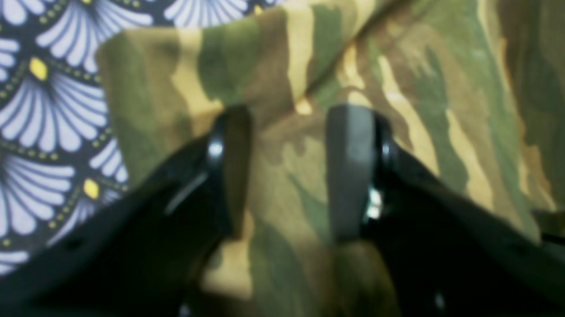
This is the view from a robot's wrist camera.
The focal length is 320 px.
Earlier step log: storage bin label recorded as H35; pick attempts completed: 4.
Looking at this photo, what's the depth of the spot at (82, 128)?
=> 9.3 cm
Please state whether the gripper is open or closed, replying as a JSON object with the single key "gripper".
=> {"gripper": "open"}
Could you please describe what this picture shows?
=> Two dark, blurred gripper fingers are positioned over a camouflage-patterned fabric, which rests on a surface with a white and dark blue scalloped fan pattern.
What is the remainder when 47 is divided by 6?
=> The remainder is 5
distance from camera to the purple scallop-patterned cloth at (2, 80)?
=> 8.5 cm
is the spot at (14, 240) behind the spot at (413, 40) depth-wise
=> nope
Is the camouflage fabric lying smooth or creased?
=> Creased
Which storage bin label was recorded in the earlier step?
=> H35
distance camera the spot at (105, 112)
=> 9.3 cm
